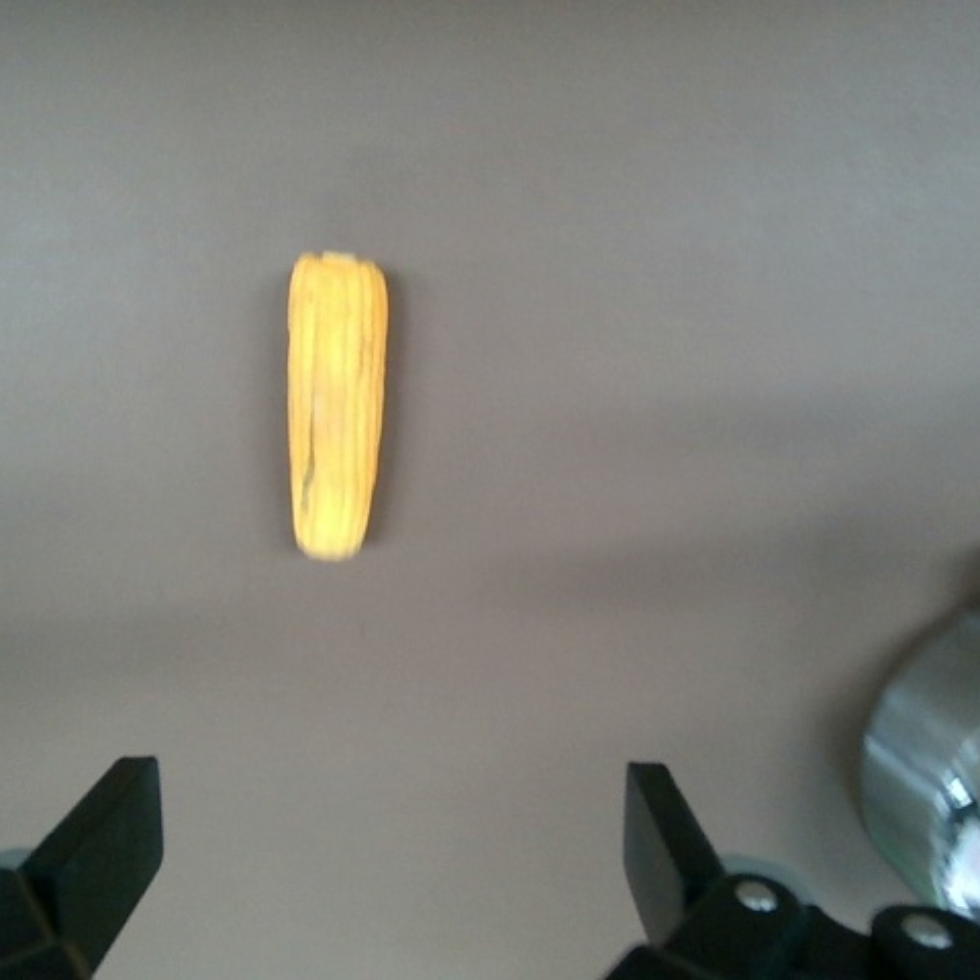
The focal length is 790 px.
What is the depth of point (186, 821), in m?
0.492
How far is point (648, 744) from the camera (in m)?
0.491
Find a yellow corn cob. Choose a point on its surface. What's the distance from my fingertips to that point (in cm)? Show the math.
Where the fingertips would meet: at (400, 780), depth ≈ 16.4 cm
Yellow corn cob: at (335, 290), depth ≈ 37.8 cm
Forward = object depth − fingertip depth = 37.8 − 16.4 = 21.4 cm
Right of the fingertips ≈ -4.5 cm
Down from the fingertips ≈ -15.7 cm
Distance = √(forward² + right² + down²) = √(21.4² + (-4.5)² + (-15.7)²) = 26.9 cm
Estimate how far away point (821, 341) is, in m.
0.439
